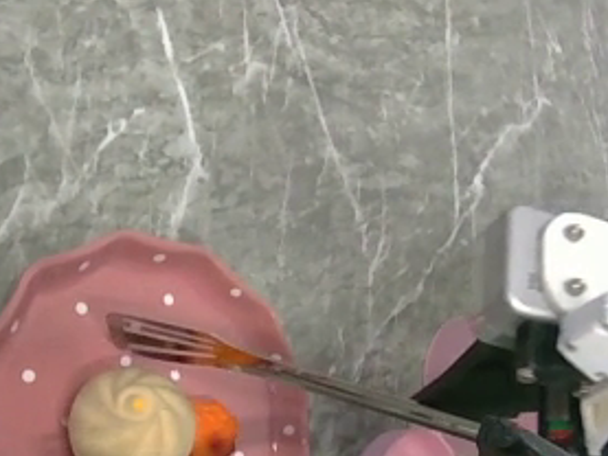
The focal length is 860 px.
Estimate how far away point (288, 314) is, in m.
0.52
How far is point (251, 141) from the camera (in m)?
0.53
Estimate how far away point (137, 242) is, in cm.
43.7
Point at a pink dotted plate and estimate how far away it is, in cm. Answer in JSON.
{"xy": [42, 345], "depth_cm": 40.9}
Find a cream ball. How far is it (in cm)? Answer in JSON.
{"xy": [130, 424], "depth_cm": 38.2}
